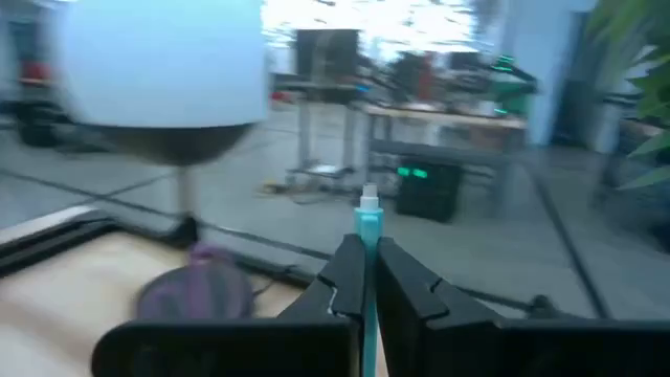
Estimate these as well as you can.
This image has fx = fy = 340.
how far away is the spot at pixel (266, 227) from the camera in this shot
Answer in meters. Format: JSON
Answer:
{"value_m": 2.60}
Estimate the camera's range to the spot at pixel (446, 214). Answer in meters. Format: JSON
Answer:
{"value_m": 2.67}
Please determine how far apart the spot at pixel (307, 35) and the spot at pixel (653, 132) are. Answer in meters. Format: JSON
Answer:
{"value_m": 2.83}
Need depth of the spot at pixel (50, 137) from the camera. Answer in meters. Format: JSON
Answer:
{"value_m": 4.16}
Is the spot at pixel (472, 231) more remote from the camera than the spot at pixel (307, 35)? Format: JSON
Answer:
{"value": false}
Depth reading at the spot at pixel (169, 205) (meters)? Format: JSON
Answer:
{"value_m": 2.94}
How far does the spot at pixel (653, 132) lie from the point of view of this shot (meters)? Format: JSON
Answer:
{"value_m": 2.43}
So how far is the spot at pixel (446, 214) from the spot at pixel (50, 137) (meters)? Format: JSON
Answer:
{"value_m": 4.73}
